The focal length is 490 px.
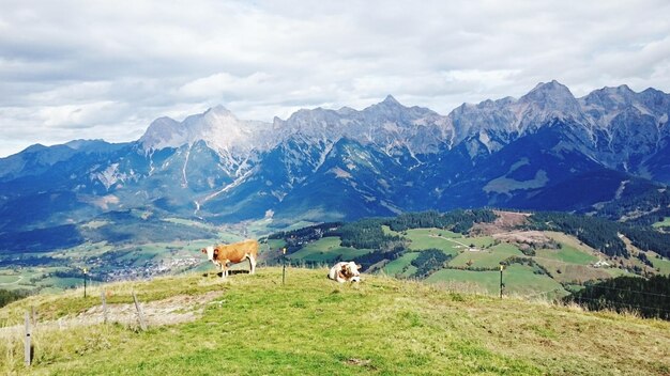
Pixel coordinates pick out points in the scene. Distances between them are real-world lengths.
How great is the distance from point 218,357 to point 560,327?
2000 centimetres

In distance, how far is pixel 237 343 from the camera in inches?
1072

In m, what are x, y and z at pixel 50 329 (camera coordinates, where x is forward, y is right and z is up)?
(31.81, -18.40, -9.18)

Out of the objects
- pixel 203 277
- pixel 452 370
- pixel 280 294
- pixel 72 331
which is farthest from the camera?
pixel 203 277

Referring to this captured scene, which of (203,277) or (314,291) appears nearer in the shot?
(314,291)

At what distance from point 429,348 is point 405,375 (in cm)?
423

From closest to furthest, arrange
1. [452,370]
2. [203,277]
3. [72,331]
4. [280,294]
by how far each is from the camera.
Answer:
[452,370] < [72,331] < [280,294] < [203,277]

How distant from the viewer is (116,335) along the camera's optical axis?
30.5m

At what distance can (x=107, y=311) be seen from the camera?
38.5 meters

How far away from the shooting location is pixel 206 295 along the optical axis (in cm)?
3953

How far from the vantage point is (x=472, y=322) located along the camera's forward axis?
30469 mm

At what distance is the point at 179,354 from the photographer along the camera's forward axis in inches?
1009

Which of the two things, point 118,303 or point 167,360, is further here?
point 118,303

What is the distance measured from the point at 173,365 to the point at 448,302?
20.7 m

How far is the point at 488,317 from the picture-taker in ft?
103

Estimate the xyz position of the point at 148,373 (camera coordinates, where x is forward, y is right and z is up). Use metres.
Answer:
(22.95, -8.72, -8.67)

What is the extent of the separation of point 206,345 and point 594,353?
20.5 meters

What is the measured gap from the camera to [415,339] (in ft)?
89.0

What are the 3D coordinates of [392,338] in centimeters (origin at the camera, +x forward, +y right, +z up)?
(2741, 319, -839)

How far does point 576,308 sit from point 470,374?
19.3 metres

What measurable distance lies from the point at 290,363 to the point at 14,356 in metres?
16.0

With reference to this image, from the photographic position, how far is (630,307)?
1719 inches
